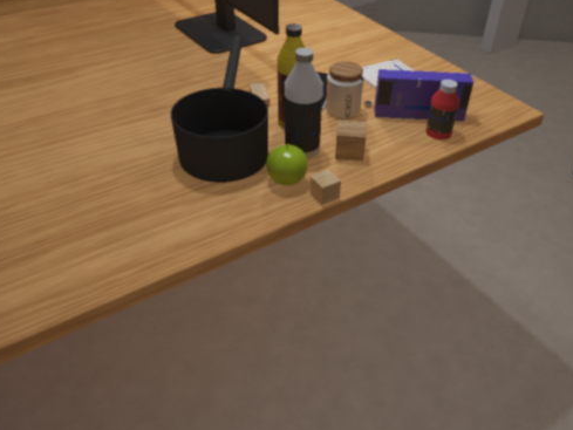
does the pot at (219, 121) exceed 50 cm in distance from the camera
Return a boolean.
True

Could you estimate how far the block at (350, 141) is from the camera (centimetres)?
The image puts the block at (350, 141) at a depth of 99.8 cm.

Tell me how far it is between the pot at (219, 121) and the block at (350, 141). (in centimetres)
The real-world distance between the pot at (219, 121) and the block at (350, 141) is approximately 26.4 cm.

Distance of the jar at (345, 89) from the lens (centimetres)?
The depth at the jar at (345, 89) is 108.7 cm.

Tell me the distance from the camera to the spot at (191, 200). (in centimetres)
The spot at (191, 200) lies at roughly 93.8 cm from the camera.

